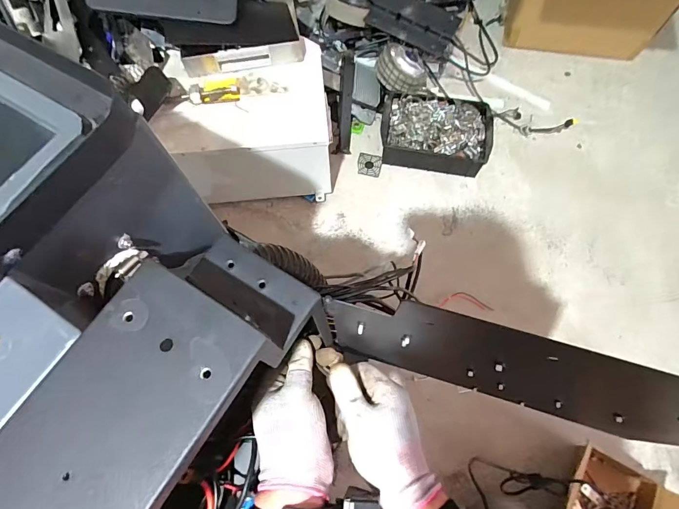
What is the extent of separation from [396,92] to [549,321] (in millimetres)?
601

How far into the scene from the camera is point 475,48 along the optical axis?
1.008 meters

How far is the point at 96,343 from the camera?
183 millimetres

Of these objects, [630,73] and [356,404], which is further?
[630,73]

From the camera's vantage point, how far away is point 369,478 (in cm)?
33.7

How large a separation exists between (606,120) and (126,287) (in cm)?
105.6

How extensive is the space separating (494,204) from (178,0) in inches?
30.54

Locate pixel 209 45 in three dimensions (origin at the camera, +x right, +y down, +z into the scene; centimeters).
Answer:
(-25.7, -41.2, 74.5)

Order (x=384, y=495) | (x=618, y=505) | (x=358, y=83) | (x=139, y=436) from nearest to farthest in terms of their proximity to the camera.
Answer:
(x=139, y=436), (x=384, y=495), (x=618, y=505), (x=358, y=83)

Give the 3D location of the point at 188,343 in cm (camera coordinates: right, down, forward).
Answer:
(-7.3, 4.3, 18.2)

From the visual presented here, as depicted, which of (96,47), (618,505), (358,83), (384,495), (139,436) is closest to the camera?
(139,436)

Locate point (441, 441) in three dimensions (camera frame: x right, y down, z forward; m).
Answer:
(0.191, 0.351, 0.710)

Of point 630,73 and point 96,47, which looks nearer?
point 96,47

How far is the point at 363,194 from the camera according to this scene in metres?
0.889

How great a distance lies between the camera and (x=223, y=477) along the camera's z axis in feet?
1.372

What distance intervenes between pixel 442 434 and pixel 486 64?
35.25 inches

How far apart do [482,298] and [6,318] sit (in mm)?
768

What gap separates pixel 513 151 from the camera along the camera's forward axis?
0.912 m

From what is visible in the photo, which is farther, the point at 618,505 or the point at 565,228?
the point at 565,228

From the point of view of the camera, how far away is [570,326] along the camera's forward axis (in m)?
0.765

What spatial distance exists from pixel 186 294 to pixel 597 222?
34.70 inches

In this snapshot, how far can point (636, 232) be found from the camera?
2.605 feet

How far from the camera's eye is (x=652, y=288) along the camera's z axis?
0.739 meters
